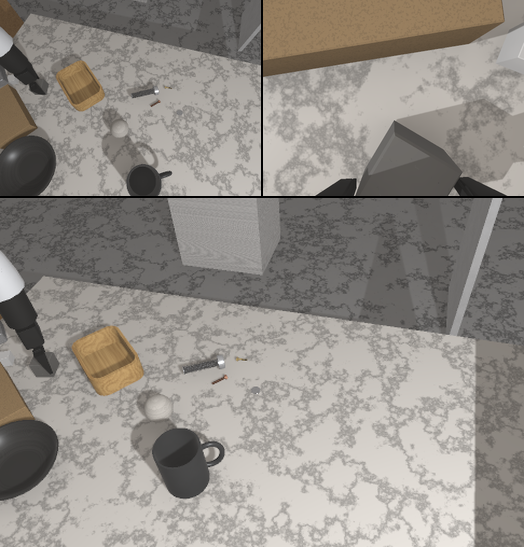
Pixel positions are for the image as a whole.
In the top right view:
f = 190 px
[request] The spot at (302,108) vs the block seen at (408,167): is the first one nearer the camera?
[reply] no
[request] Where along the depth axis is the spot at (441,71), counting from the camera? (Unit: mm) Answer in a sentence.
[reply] That's 137 mm.
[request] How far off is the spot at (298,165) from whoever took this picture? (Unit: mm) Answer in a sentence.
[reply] Its depth is about 139 mm.
